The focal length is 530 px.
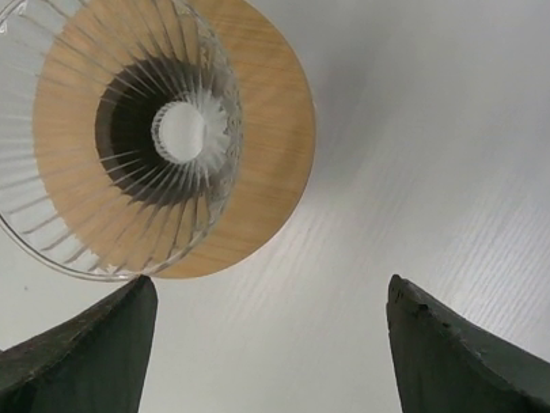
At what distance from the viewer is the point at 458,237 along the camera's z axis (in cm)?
33.1

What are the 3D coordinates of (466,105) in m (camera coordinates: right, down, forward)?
(0.116, -0.061, 0.321)

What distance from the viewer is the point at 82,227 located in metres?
0.216

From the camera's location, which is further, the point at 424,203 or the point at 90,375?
the point at 424,203

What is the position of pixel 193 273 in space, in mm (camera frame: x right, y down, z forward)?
(-33, 27, 217)

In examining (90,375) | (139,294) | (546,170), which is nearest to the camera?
(90,375)

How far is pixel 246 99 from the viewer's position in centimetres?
20.2

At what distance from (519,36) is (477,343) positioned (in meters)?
0.270

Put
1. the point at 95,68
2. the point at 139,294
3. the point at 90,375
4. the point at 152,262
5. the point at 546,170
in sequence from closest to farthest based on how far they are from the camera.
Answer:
the point at 90,375, the point at 139,294, the point at 152,262, the point at 95,68, the point at 546,170

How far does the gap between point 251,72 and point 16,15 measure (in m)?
0.080

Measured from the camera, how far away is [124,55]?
0.213m

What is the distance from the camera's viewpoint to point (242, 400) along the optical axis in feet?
1.237

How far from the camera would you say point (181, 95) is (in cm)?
22.0

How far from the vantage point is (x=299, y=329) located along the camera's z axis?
14.22 inches

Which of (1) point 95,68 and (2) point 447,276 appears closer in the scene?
(1) point 95,68

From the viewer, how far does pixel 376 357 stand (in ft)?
1.152

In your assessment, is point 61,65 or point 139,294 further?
point 61,65

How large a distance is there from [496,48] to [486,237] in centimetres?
11.4

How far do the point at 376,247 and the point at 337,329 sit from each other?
0.062m

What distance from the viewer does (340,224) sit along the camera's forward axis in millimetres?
347

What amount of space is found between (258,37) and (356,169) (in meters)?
0.156

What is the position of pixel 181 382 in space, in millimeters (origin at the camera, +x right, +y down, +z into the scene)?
(-68, 128, 386)

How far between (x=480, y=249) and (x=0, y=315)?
0.358 m
